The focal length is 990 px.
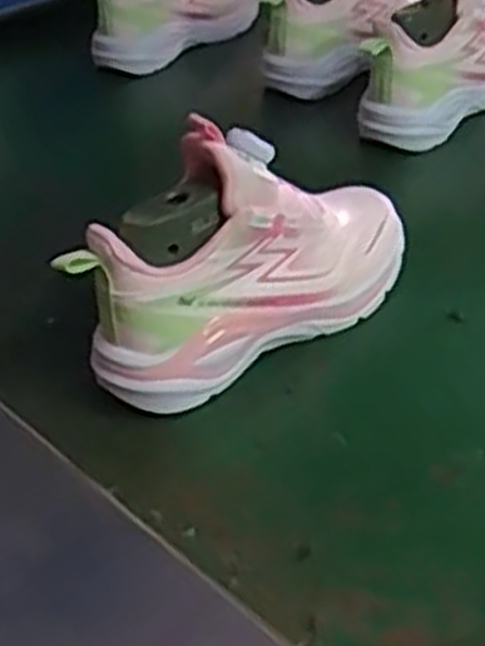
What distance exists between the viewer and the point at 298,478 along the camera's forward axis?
0.511 metres

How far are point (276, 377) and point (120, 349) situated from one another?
0.097m

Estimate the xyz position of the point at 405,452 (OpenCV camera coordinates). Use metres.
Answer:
(0.086, 0.068, 0.521)

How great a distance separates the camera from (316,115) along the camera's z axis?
90.9 centimetres

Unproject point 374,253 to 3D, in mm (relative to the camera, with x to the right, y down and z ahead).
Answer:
(82, -43, 615)

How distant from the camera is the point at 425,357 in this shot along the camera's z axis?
58.2cm

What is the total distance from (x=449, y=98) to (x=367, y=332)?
0.278 metres

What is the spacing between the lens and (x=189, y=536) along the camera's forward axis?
19.04 inches

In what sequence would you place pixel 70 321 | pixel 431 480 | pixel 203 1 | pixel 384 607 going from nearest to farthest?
pixel 384 607, pixel 431 480, pixel 70 321, pixel 203 1

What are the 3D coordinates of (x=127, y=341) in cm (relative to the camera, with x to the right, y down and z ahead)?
(-6.2, 1.0, 54.4)

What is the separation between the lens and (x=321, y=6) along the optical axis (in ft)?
2.912

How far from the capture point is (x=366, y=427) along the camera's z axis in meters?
0.540

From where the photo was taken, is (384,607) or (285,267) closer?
(384,607)

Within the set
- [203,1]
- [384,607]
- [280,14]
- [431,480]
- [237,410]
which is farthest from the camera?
[203,1]

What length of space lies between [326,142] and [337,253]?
31.1 cm

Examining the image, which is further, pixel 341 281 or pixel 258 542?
pixel 341 281

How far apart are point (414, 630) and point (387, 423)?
13.2 cm

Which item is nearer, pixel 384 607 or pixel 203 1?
pixel 384 607

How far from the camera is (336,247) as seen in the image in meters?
0.600

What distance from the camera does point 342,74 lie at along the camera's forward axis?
910mm

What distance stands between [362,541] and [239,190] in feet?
0.641

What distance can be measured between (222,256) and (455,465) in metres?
0.166

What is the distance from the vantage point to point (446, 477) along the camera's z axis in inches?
19.86
